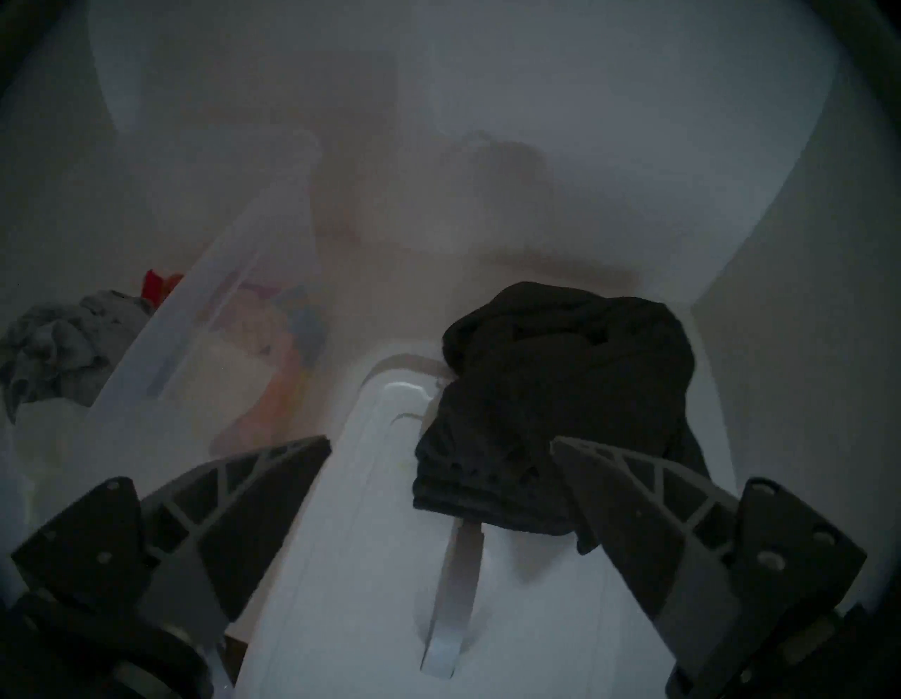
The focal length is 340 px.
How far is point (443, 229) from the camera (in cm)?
49.6
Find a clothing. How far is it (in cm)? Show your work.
Position in the image: (549, 362)
Opposite edges: (443, 394), (690, 430)
Size in the image = √((690 - 443)² + (430 - 394)²) = 250 px
Actual size ≈ 22.2 cm
Distance = focal length · actual size / size in the image = 340 · 22.2 / 250 = 30.2 cm
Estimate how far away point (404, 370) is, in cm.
39.5
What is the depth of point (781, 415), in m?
0.301
